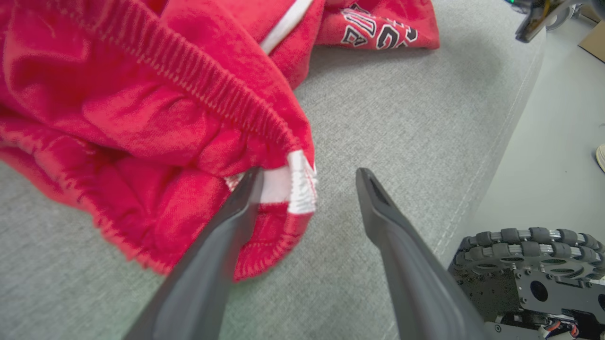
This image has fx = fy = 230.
I want to know how far pixel [143, 261] is from the camera. I need it in centimetres.
Answer:
8.2
How far is it from pixel [143, 261] over to pixel [190, 203], in centimetres?
Answer:
2.6
Can you tell if pixel [318, 114] is more than 30 cm away from the camera? Reply YES or NO.
Answer:
NO.
If I'm looking through this camera, how far away is pixel [336, 177], in centimetres?
Answer:
11.6
In this picture, how far from the camera is pixel [173, 180], in centimetres?
Answer:
10.3
If I'm looking through this camera, how far away is pixel [431, 193], in centimetres?
Answer:
12.5
